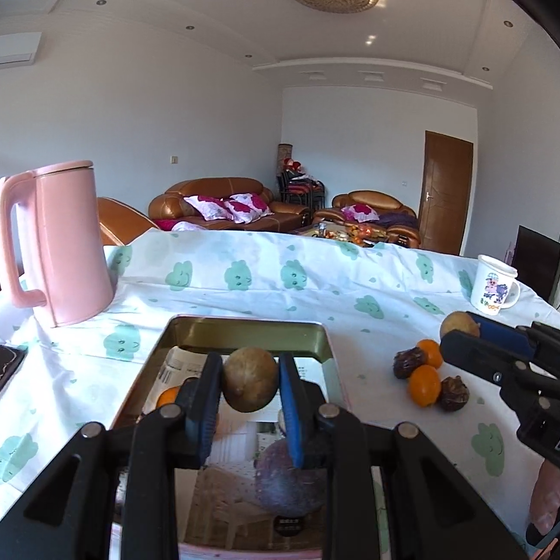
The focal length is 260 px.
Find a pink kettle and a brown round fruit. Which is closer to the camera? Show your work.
Pink kettle: pixel (54, 199), depth ~ 24.0 cm
Brown round fruit: pixel (251, 370), depth ~ 10.4 cm
Compare the depths: 10.4 < 24.0
Closer to the camera: brown round fruit
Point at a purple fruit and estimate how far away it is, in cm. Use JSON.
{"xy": [287, 490], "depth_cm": 10.5}
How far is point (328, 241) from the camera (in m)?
0.466
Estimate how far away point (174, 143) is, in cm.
253.9
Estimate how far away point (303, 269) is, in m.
0.438
